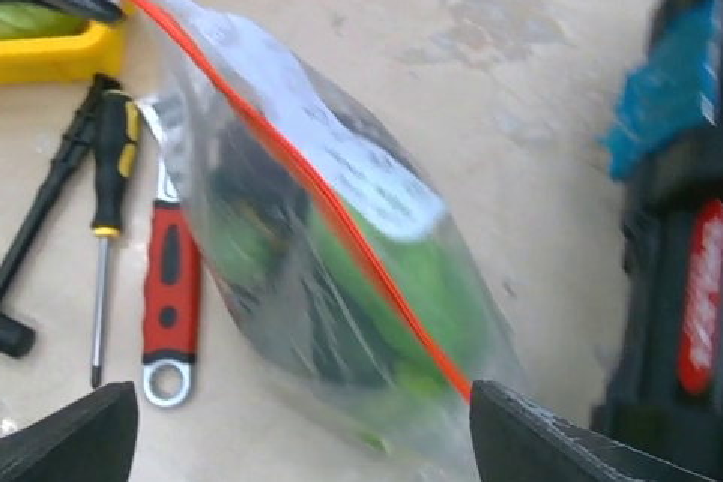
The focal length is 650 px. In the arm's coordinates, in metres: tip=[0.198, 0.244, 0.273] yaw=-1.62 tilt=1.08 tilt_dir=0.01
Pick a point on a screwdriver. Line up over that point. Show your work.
Screwdriver: pixel (116, 108)
Where the gripper would land: (355, 439)
Error right in the picture: about -0.154 m
Error up in the picture: about 0.215 m
Picture right, in the arm's axes = (cos(yaw), sin(yaw)) = (cos(-1.62), sin(-1.62)) = (-0.049, -0.999)
Picture up, in the arm's axes = (-sin(yaw), cos(yaw)) = (0.999, -0.049)
Move = error right * picture right + error up * picture up = -0.154 * (-0.049, -0.999) + 0.215 * (0.999, -0.049) = (0.222, 0.143) m
Target = tip + move = (0.198, 0.244) + (0.222, 0.143) = (0.420, 0.387) m
Length of the move = sqrt(0.222^2 + 0.143^2) = 0.264 m
Already lined up (within 0.02 m)? 0.264 >= 0.02, so no
